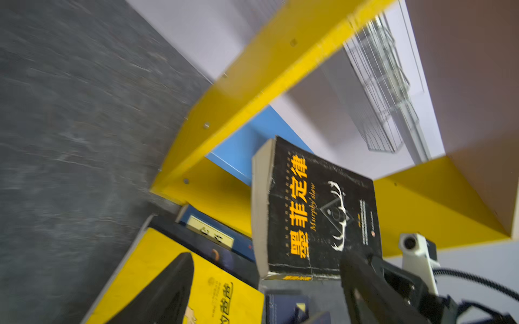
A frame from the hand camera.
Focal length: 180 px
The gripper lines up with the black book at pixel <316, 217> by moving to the right.
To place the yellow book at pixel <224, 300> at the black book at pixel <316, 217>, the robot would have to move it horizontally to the right in the image.
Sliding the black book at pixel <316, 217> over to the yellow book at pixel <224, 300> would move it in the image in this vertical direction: down.
